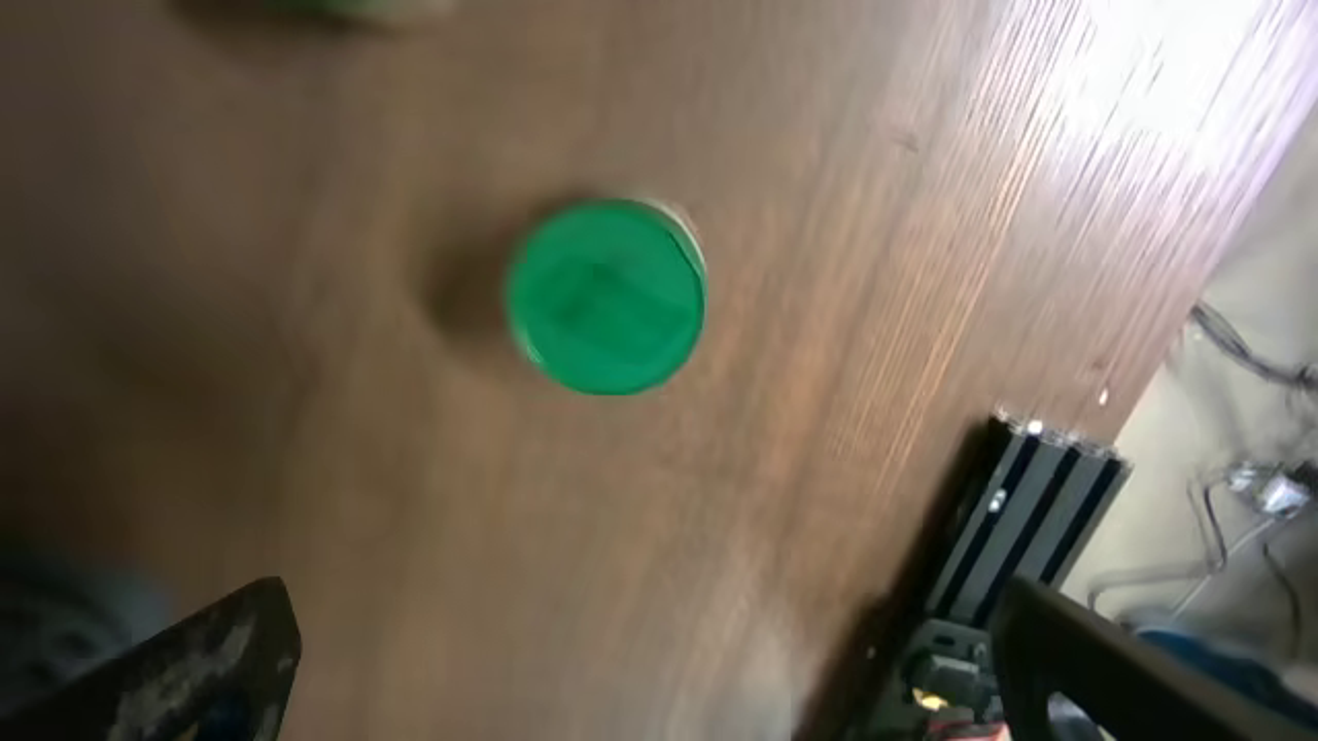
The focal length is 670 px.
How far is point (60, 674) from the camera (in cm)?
30.9
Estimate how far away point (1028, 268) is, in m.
0.293
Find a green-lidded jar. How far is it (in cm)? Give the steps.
Location: (606, 276)
Endpoints: (505, 297), (705, 297)
Apparent size = 705 - 505 = 200 px
Actual size ≈ 6.6 cm
Depth = focal length * actual size / apparent size = 670 * 6.6 / 200 = 22.1 cm
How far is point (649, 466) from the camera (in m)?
0.334
